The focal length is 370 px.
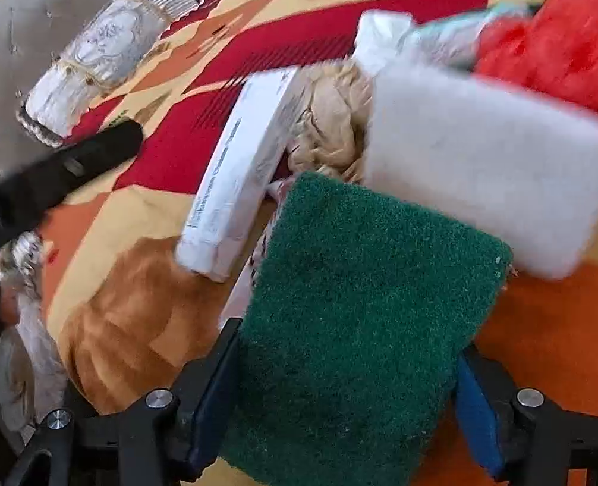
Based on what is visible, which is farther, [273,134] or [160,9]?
[160,9]

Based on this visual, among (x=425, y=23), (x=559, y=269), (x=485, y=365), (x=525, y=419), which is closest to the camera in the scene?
(x=525, y=419)

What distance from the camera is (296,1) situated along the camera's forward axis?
1.278 ft

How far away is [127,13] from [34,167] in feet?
3.529

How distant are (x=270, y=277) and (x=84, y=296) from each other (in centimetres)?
24.2

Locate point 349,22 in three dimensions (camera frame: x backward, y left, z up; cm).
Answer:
(-29.5, -4.3, 20.4)

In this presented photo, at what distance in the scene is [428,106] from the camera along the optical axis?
0.109 m

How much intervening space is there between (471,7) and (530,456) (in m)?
0.311

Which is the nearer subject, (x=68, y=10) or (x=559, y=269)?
(x=559, y=269)

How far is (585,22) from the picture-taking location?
82 millimetres

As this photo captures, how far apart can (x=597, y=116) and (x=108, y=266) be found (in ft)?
1.056

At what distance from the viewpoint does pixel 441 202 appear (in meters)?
0.120

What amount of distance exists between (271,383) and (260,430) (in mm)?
16

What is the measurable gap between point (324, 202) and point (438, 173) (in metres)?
0.043

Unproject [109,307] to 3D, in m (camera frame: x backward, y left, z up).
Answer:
(-0.241, 0.140, -0.047)

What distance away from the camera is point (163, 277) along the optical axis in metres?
0.224

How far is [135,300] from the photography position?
0.748 ft

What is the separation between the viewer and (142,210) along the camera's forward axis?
0.920 feet

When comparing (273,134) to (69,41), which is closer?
(273,134)

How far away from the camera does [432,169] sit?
11.7cm

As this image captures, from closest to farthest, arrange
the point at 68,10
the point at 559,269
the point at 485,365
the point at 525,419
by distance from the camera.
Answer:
the point at 525,419, the point at 485,365, the point at 559,269, the point at 68,10

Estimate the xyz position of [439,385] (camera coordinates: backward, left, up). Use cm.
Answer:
(-8.8, -3.7, -3.9)

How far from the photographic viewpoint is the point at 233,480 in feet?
0.450
